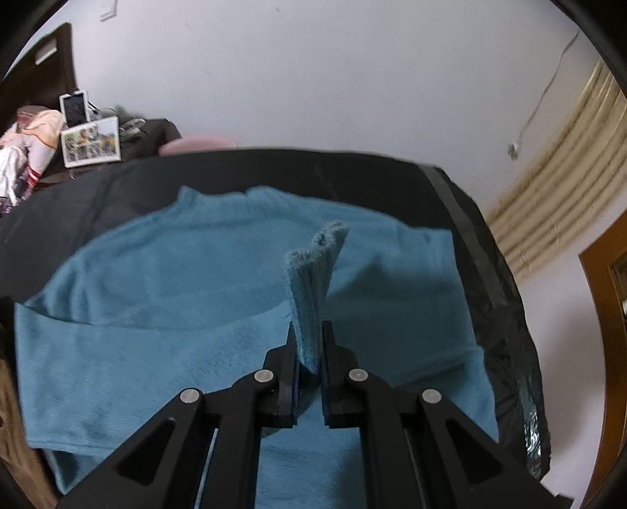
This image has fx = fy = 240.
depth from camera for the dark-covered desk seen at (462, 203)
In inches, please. Around 15.0 inches.
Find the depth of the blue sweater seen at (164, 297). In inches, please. Approximately 7.5 inches.
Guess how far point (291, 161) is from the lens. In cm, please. Estimated at 33.4 centimetres.
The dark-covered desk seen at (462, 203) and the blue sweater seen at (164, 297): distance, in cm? That's roughly 48.0 centimetres.
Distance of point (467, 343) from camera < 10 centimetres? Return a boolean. False
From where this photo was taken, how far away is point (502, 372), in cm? Roughly 23.2 centimetres from the viewpoint.
